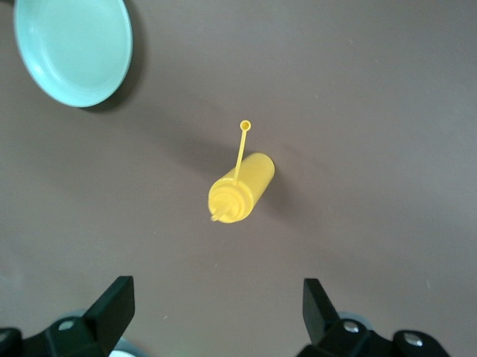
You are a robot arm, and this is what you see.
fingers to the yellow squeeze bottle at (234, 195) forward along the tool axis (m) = 0.12
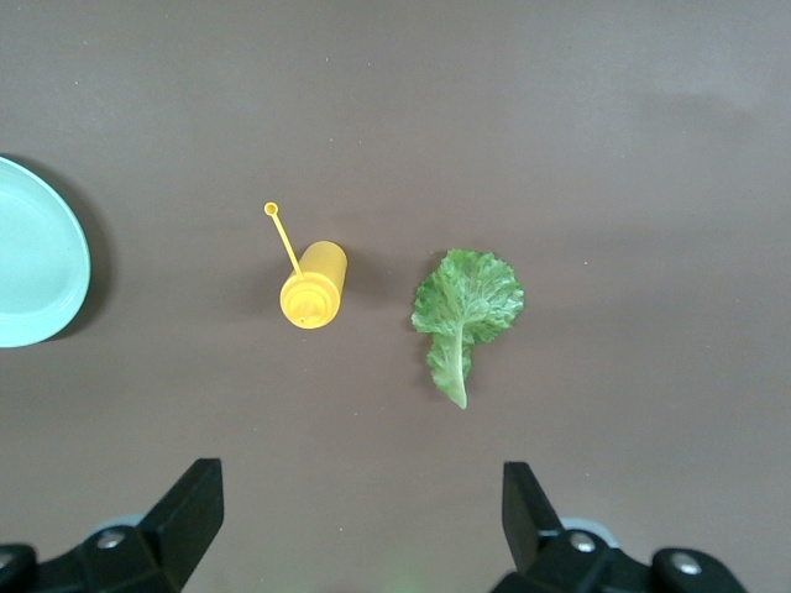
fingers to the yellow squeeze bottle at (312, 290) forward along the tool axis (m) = 0.21
